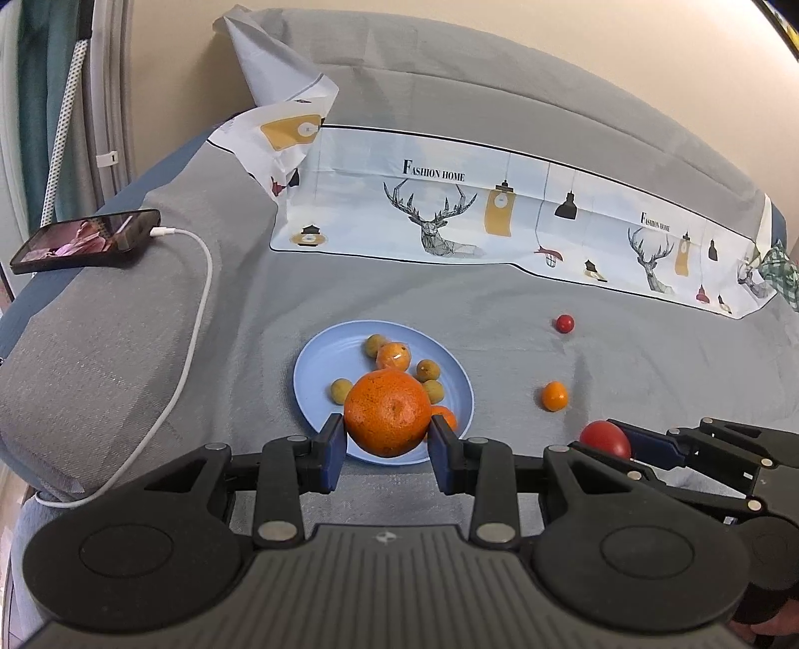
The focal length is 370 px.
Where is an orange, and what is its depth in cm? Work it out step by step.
Position in the image: (387, 409)
Edges: (372, 453), (401, 372)
Size in pixels = √((401 − 372)² + (453 − 372)²) = 86 px
True size ≈ 3.4 cm
Depth = focal length × true size / size in pixels = 370 × 3.4 / 86 = 14.6 cm
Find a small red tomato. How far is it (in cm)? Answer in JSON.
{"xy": [603, 436], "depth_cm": 16.5}
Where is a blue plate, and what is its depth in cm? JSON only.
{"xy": [334, 354], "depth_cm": 42.5}
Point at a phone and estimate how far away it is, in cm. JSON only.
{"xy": [106, 239], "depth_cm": 23.6}
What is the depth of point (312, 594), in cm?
4.4
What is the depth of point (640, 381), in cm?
50.1
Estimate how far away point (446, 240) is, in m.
0.689
